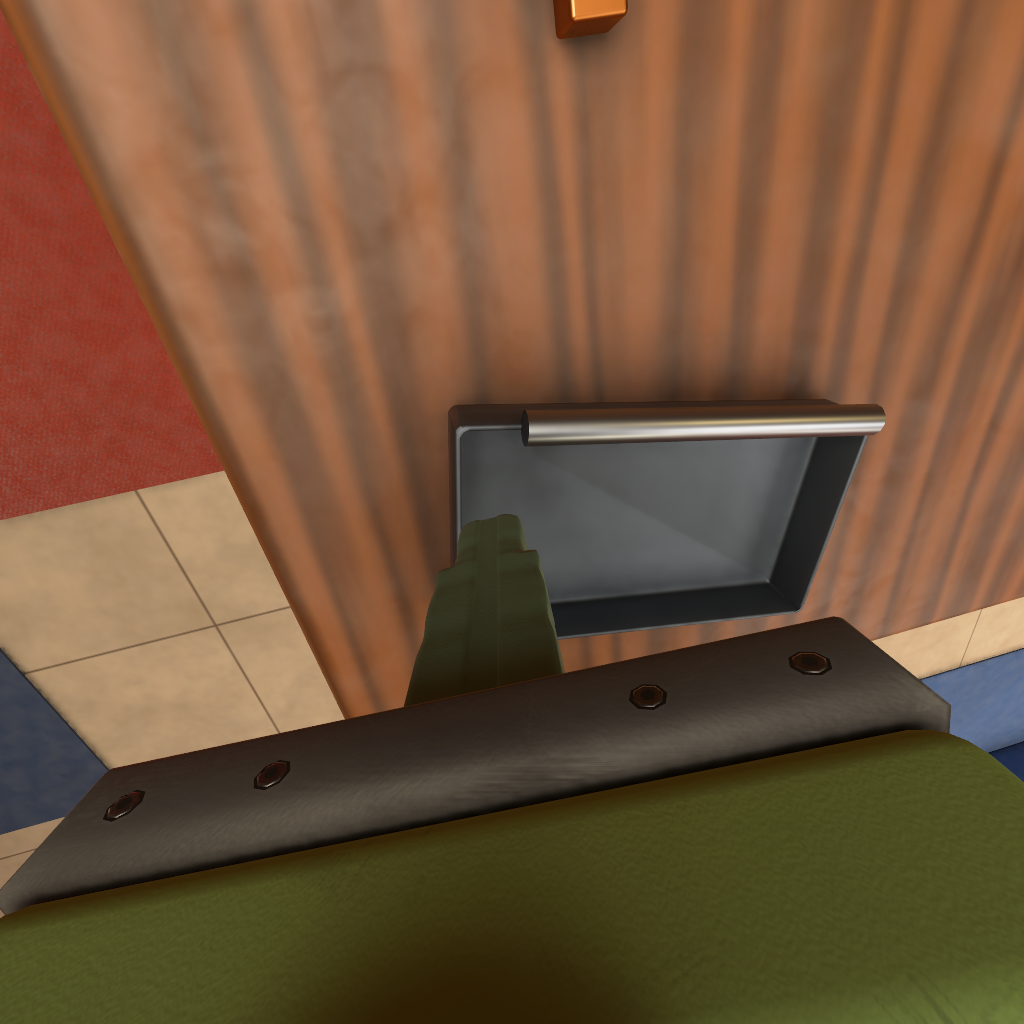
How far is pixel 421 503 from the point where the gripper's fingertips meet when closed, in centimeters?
10.1

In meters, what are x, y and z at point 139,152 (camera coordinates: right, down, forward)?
(-0.136, -0.132, 0.187)

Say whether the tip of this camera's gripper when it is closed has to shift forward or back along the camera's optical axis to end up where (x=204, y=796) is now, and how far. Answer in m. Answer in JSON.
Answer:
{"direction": "back", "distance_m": 0.118}

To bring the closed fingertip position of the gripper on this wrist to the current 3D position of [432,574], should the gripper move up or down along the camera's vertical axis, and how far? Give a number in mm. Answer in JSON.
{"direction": "down", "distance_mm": 23}

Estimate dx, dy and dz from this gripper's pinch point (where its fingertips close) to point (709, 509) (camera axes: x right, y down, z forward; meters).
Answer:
(0.126, -0.015, 0.126)

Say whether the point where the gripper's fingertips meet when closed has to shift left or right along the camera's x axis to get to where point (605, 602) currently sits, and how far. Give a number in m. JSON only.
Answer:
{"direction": "right", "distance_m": 0.065}

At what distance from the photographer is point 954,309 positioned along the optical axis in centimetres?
28.6

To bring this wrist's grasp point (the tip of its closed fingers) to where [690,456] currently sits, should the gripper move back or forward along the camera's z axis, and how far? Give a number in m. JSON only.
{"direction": "forward", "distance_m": 0.106}

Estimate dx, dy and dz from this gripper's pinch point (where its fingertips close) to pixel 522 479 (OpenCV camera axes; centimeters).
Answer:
(1.1, -3.1, 9.1)

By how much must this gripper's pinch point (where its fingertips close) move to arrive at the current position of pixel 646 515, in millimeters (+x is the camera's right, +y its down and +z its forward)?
(86, -11, 119)

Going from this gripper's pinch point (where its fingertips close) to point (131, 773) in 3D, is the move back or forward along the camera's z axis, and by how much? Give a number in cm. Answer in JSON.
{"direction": "back", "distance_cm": 11.1}

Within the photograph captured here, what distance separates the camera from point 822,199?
244 mm

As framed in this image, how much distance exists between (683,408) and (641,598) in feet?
0.460

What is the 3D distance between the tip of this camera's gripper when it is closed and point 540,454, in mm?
99

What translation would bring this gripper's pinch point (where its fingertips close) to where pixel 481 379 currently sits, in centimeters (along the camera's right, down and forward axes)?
(-0.9, -7.8, 6.6)

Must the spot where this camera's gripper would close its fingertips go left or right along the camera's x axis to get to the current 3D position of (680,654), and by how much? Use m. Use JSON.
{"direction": "right", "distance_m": 0.029}

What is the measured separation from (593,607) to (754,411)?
14.7 centimetres

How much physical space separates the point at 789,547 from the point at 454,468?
0.230 metres

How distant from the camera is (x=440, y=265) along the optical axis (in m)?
0.224

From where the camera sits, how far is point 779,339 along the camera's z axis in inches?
10.75
